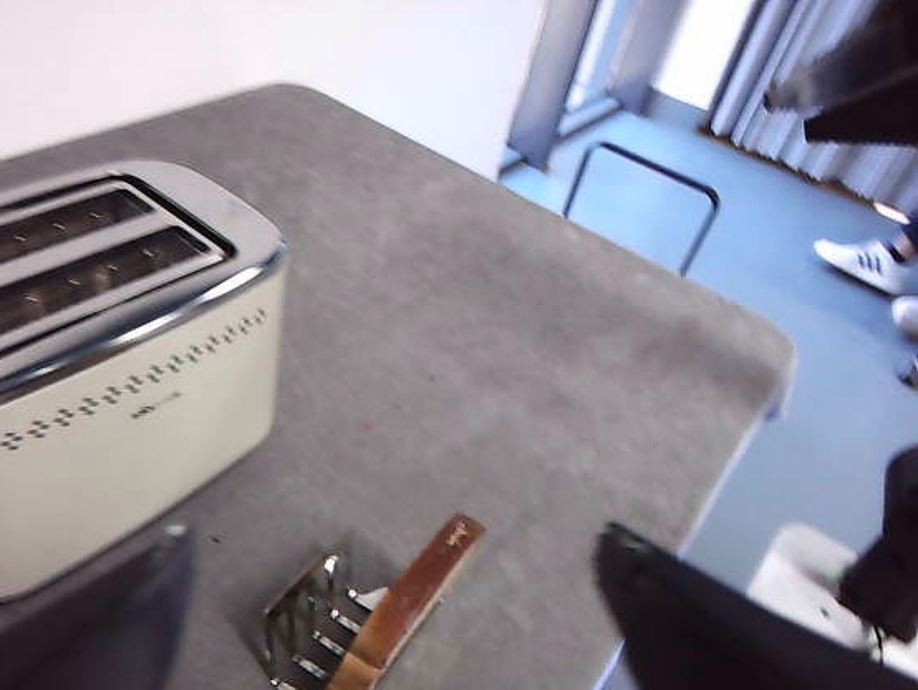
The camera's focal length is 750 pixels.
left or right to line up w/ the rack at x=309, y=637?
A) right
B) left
B)
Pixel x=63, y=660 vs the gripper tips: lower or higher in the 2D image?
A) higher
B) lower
B)
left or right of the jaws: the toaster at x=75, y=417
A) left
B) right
A)
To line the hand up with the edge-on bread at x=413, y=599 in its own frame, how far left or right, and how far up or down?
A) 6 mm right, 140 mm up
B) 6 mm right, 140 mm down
B)
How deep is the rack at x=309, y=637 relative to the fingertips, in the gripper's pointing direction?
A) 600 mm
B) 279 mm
B)
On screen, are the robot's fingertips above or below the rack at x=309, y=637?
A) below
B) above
B)
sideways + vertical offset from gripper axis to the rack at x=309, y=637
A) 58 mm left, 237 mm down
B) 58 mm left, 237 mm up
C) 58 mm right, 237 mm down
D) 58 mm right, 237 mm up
A)
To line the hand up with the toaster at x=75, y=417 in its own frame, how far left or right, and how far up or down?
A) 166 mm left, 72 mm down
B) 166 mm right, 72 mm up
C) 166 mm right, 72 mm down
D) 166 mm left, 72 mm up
A)
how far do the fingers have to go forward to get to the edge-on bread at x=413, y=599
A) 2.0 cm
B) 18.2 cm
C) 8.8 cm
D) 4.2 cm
B)
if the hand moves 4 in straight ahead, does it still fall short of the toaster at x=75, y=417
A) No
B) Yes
B)
